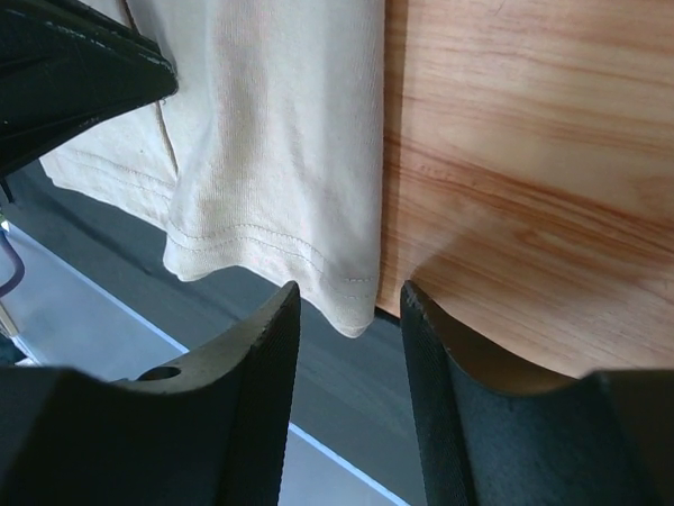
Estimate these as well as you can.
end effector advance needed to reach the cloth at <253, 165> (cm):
4
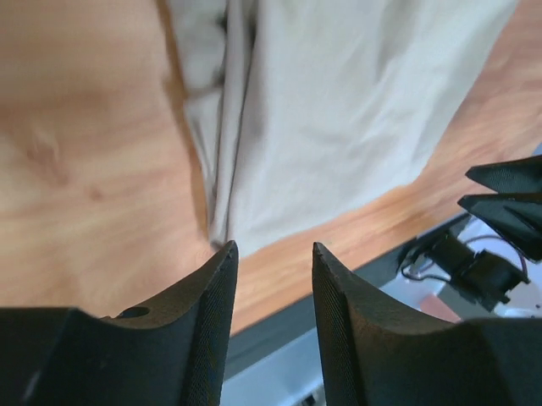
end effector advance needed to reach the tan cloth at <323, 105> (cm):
10
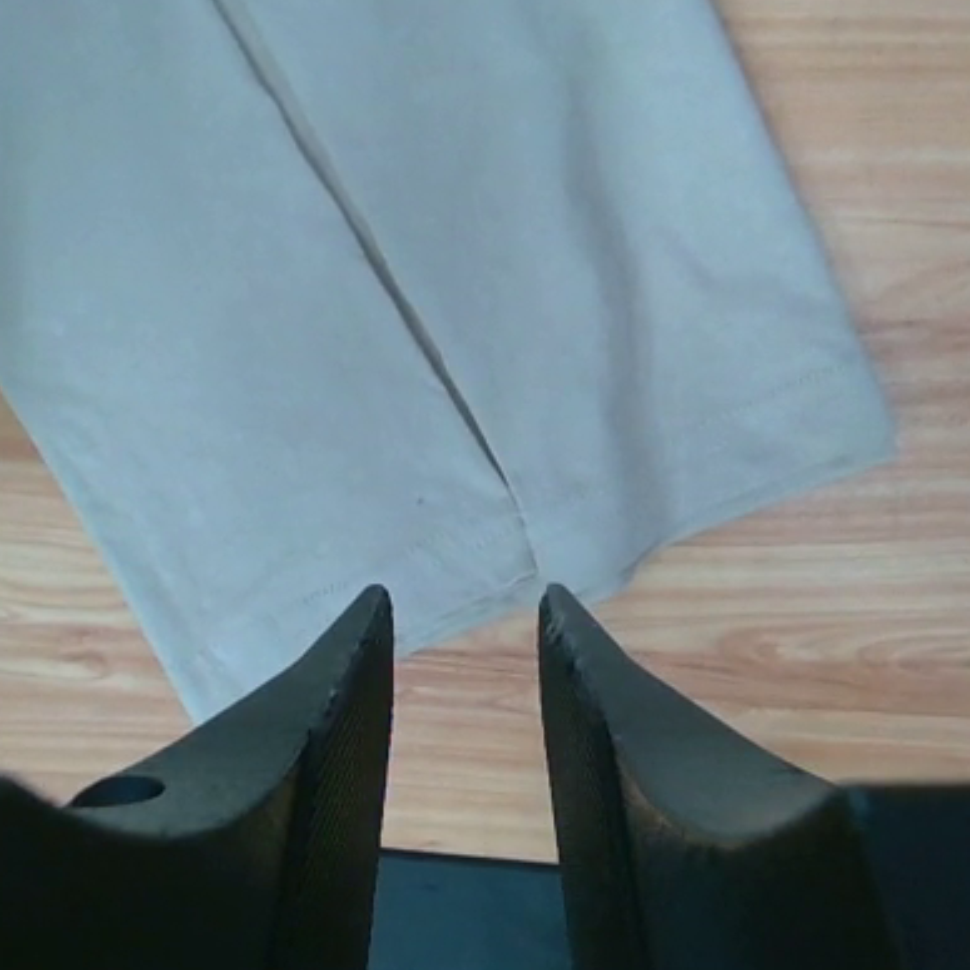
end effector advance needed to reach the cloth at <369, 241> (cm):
14
